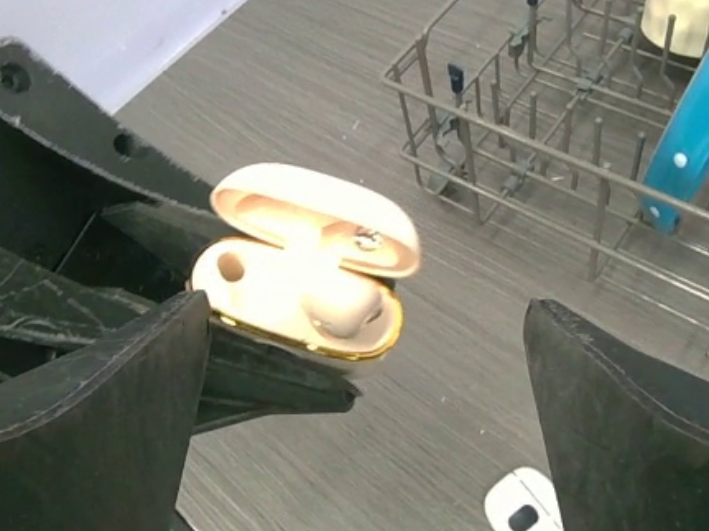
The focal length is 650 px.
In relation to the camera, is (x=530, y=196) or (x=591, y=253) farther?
(x=530, y=196)

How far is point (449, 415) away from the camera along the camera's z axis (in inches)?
17.30

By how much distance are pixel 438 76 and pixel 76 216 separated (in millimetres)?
472

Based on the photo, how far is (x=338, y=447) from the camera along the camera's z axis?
44.6cm

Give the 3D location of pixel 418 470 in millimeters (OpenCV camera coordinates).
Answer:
(42, 134, 426)

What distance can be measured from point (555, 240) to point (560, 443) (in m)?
0.383

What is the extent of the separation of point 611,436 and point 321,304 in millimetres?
71

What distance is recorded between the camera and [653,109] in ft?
1.621

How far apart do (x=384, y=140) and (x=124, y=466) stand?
0.495 metres

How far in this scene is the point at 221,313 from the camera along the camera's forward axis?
0.504 ft

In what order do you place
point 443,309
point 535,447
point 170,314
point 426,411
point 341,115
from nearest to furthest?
point 170,314
point 535,447
point 426,411
point 443,309
point 341,115

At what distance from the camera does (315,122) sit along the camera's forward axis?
606mm

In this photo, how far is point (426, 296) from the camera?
0.487 m

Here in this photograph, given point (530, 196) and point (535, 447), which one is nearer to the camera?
point (535, 447)

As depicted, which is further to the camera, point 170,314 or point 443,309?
point 443,309

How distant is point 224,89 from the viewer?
2.159 ft

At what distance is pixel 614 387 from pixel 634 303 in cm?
38.7

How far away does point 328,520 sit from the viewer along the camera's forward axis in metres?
0.424

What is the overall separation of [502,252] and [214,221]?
35.3 centimetres

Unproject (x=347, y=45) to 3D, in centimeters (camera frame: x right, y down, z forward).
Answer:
(-0.7, -22.6, 65.0)

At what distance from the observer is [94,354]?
10.8cm

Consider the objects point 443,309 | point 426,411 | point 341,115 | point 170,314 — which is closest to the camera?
point 170,314

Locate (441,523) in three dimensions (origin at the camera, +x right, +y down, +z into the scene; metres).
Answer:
(0.055, 0.161, 0.407)
